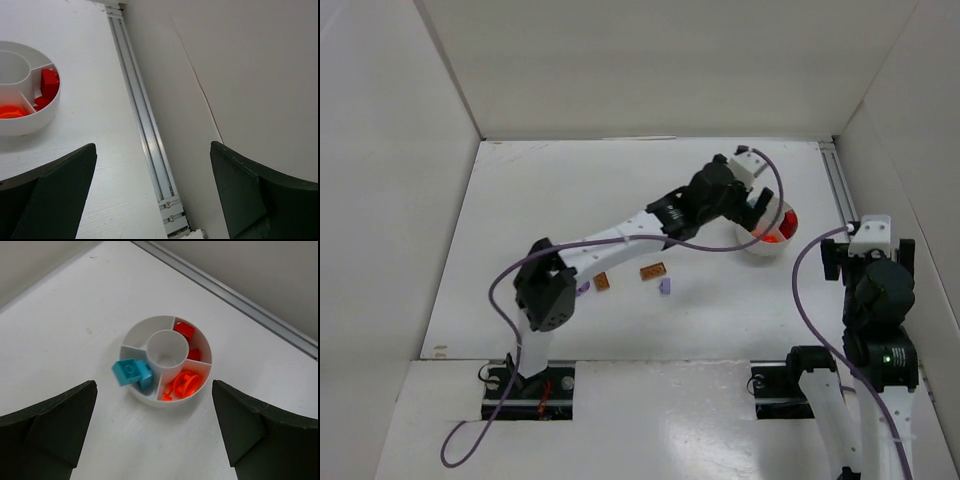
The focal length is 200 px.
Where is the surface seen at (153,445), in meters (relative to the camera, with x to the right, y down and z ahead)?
(-0.013, 0.144, 0.344)

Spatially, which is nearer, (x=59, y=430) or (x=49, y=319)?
(x=59, y=430)

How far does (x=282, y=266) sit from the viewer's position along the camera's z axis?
41.3cm

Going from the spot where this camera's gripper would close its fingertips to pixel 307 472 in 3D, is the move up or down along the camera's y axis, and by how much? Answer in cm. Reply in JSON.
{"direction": "down", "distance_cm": 1.6}

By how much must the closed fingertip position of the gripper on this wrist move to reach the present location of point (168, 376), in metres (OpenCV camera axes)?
(0.018, 0.004, 0.153)

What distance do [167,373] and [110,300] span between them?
261 mm

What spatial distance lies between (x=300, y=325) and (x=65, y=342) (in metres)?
0.543

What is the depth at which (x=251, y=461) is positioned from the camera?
87mm

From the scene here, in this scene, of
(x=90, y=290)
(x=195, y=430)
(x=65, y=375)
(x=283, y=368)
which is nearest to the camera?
(x=195, y=430)

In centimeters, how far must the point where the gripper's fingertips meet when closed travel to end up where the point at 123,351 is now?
17.2

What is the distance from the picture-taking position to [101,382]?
0.380 metres

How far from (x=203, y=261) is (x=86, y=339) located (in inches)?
14.45

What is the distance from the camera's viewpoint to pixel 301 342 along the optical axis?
45.9 cm

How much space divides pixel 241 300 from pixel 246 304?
17 millimetres

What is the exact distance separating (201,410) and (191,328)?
0.513 feet

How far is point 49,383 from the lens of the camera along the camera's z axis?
374 mm

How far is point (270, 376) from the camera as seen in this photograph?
0.404 metres

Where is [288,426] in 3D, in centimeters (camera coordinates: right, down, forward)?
(4.1, 2.0, 6.1)

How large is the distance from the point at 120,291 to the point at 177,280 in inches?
5.70

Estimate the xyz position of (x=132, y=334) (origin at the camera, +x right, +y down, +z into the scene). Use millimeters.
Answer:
(-46, -48, 322)

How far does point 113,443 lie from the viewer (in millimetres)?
341

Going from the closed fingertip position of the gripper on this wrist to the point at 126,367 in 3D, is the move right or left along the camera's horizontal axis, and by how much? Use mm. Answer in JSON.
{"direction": "left", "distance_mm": 43}

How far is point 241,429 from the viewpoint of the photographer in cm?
9.6

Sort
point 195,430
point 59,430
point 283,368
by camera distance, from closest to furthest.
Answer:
point 59,430 < point 195,430 < point 283,368

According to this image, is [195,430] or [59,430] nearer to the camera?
[59,430]

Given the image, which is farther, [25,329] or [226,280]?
[226,280]

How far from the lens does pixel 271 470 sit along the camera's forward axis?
0.073 m
